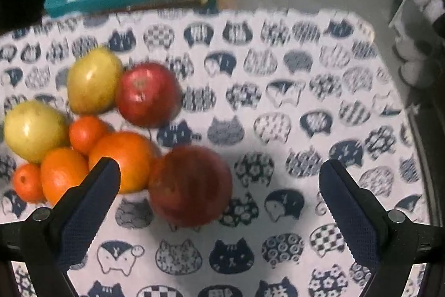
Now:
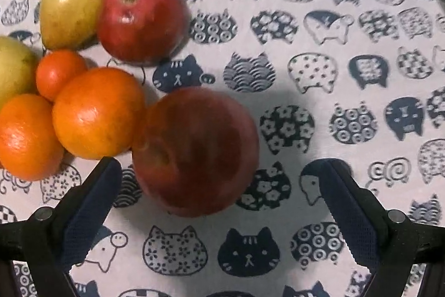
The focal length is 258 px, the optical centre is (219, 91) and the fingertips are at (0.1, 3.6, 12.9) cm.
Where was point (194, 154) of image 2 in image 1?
[190, 186]
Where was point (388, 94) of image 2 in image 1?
[332, 139]
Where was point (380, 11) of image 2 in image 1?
[327, 74]
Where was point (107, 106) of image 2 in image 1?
[131, 158]
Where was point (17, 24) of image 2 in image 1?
[40, 89]
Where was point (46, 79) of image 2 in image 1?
[79, 138]
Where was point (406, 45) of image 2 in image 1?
[348, 99]
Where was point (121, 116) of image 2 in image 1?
[141, 165]
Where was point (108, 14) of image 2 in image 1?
[125, 94]
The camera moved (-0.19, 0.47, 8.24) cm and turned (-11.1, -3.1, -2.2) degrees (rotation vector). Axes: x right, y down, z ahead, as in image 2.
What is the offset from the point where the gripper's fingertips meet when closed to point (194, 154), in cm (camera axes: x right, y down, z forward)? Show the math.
Match in image 1: (190, 186)
Lens distortion: too large to triangulate
Estimated depth ~ 11.6 cm
Right of the camera = (x - centre x) * depth / focal length = (194 - 219) * 11.6 / 258 = -1.1 cm
Down from the camera = (y - centre y) * depth / focal length = (154 - 91) * 11.6 / 258 = 2.8 cm
From the fingertips = (right, down, depth) - fingertips = (-1.1, 2.8, 11.6) - (0.1, 3.6, 12.9) = (-1.2, -0.8, -1.3) cm
Would the fingertips close on that exact spot? maybe
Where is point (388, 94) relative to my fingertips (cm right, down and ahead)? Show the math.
Match in image 1: (332, 139)
Lens distortion: too large to triangulate
Estimated depth ~ 18.1 cm
Right of the camera ~ 14.1 cm
Down from the camera ~ 0.3 cm
From the fingertips = (right, down, depth) - fingertips = (14.1, 0.3, 18.1) - (0.1, 3.6, 12.9) = (14.0, -3.3, 5.2) cm
Would the fingertips close on that exact spot? no
